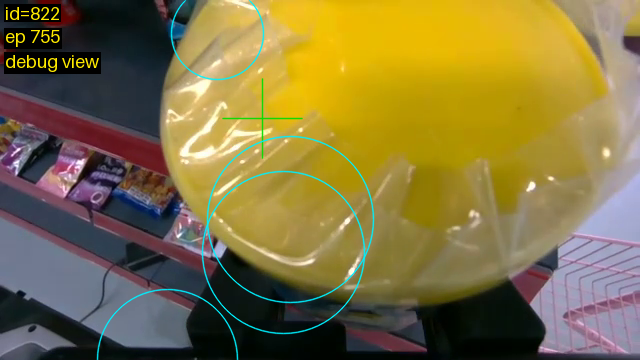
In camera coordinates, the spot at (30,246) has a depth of 132.4 cm.
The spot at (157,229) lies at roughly 78.7 cm from the camera.
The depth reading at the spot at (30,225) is 132.9 cm.
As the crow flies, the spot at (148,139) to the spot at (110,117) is 7.5 cm.
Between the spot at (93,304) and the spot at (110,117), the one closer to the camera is the spot at (110,117).
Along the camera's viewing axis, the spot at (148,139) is 40.1 cm out.
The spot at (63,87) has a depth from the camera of 47.4 cm.
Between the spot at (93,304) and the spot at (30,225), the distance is 45.4 cm.
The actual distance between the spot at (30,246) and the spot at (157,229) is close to 93.7 cm.
